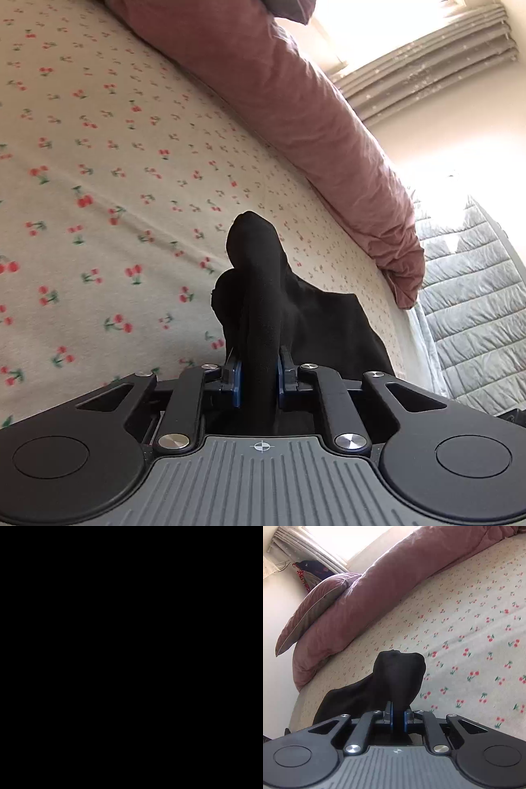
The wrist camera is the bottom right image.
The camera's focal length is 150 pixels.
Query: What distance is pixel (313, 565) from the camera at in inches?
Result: roughly 72 in
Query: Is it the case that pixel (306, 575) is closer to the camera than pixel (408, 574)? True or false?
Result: false
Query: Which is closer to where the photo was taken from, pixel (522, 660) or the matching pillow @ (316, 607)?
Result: pixel (522, 660)
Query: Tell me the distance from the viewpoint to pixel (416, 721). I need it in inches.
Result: roughly 3 in
